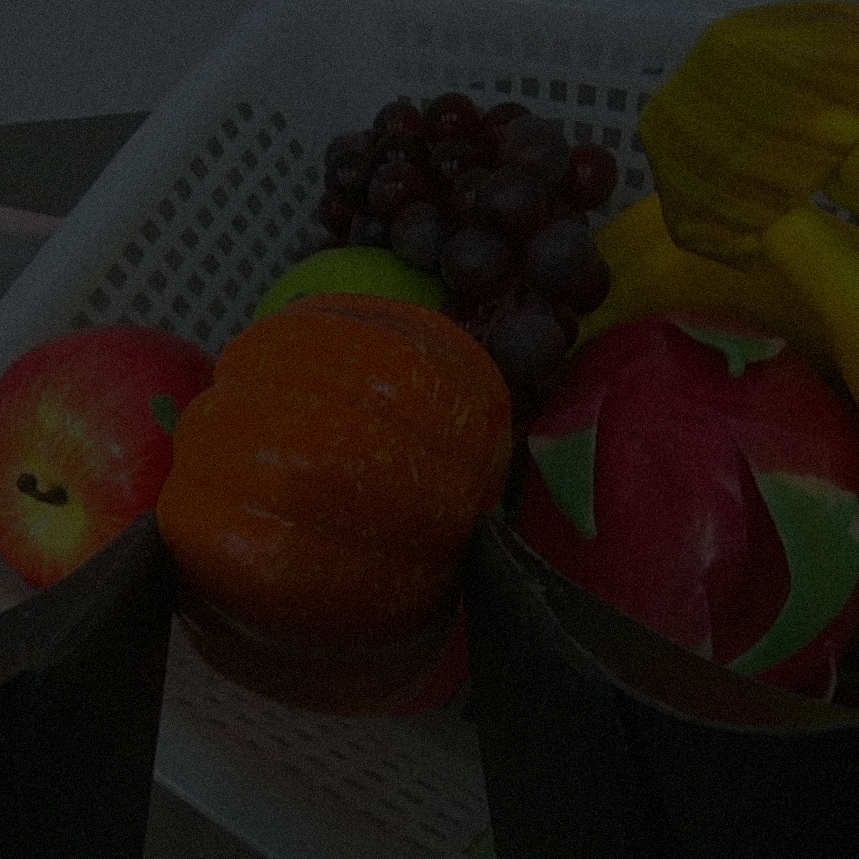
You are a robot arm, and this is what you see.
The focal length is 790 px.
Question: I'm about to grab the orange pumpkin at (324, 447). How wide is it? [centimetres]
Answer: 5.0

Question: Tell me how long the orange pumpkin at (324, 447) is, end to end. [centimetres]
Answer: 7.1

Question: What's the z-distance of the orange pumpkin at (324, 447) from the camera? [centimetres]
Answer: 11.7

